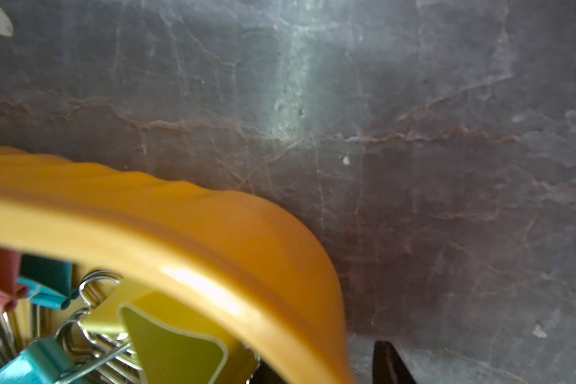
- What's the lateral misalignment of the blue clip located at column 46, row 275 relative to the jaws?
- 10.6 centimeters left, roughly.
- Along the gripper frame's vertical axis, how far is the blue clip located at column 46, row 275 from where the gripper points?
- The gripper should go 2.0 centimeters up.
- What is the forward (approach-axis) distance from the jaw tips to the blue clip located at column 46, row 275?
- Roughly 1.7 centimeters ahead of the tips.
